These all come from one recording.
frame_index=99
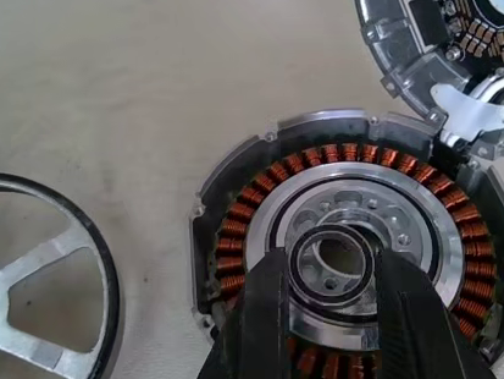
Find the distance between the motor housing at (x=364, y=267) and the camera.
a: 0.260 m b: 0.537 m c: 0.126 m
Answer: c
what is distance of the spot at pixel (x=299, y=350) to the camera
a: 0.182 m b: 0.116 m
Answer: b
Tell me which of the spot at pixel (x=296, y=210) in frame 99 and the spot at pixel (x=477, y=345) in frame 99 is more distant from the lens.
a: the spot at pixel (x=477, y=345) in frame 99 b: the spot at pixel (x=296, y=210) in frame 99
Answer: b
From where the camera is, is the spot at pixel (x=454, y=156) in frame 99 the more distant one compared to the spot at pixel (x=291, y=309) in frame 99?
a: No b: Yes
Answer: b
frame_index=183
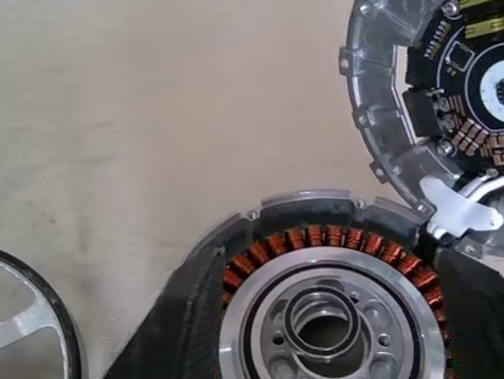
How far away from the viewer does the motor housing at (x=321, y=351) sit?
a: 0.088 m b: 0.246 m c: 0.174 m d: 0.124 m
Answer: d
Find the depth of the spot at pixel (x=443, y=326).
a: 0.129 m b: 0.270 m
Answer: a
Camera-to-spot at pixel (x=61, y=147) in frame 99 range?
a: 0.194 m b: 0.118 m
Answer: a
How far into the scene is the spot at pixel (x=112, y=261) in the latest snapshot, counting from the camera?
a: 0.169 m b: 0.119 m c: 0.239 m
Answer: a
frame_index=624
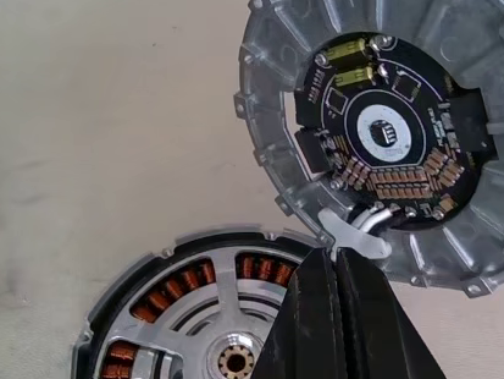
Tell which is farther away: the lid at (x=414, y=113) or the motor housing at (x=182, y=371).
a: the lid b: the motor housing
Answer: b
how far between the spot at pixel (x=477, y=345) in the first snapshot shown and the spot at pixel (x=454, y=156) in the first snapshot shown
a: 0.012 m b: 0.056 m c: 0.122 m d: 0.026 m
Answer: b
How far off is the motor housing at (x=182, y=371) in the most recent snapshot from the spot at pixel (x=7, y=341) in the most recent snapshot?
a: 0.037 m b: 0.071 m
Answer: b
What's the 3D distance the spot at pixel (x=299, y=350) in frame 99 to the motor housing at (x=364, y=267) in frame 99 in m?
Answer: 0.028 m
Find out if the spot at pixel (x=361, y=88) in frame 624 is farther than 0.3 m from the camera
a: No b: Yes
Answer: a
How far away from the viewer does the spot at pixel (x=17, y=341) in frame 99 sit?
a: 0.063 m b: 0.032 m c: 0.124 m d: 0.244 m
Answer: c
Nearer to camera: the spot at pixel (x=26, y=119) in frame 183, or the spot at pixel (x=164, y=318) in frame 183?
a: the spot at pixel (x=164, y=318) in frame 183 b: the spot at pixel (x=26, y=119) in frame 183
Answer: a
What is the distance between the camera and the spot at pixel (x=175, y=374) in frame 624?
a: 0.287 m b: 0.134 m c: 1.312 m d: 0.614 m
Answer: b
